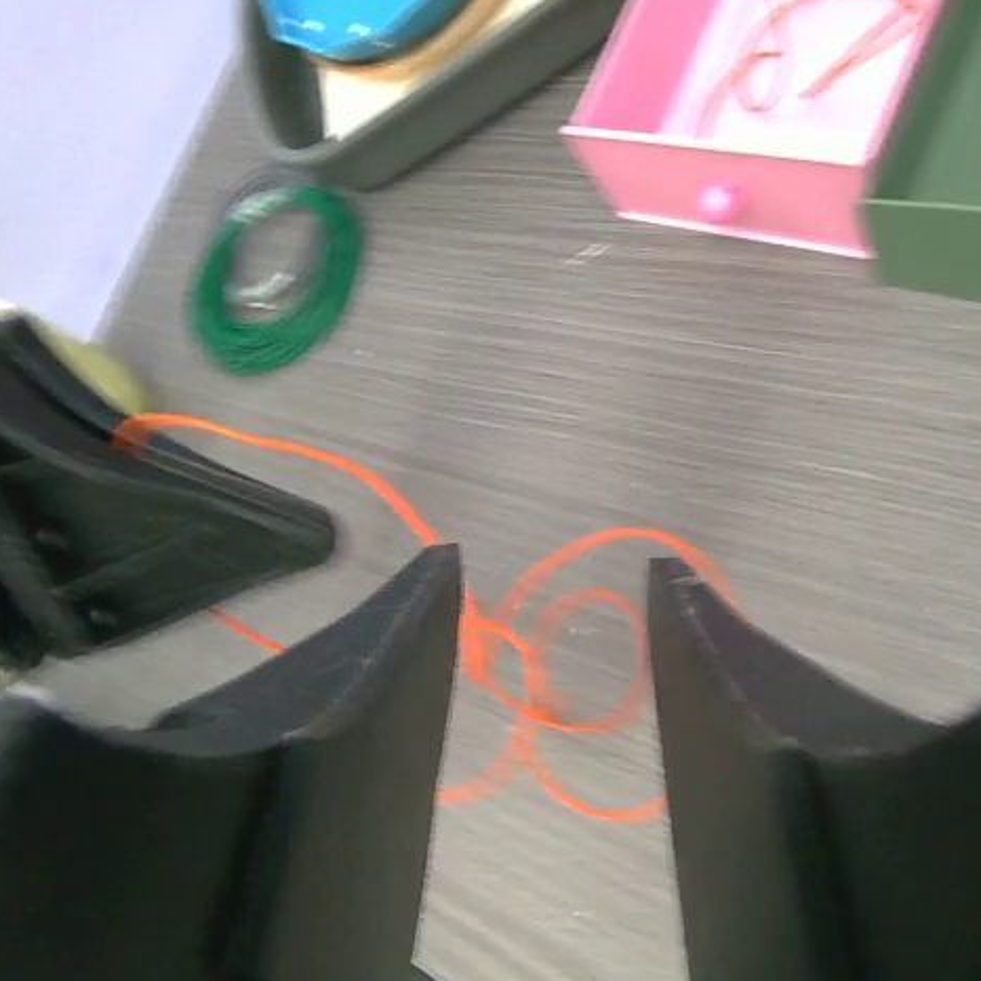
Is it false that the green box at (948, 236) sits right of the photo's centre?
no
Relative to the gripper in the camera image, which side does the round pink knob at (718, 201) occupy, left or right?
right
